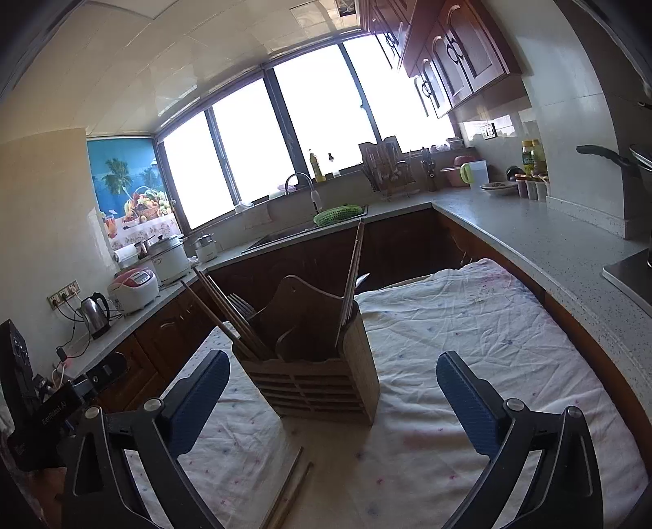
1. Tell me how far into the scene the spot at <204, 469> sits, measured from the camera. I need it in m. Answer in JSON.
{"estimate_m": 0.242}
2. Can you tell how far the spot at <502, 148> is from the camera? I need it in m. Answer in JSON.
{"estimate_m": 1.052}
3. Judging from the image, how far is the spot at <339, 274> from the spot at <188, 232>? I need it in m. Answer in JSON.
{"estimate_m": 1.751}
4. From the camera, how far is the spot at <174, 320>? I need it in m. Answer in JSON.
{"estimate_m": 1.170}
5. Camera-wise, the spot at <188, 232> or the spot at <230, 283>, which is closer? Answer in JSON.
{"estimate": "spot at <230, 283>"}
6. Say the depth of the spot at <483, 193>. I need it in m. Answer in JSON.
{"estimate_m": 1.010}
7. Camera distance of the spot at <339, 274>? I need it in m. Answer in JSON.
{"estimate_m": 1.397}
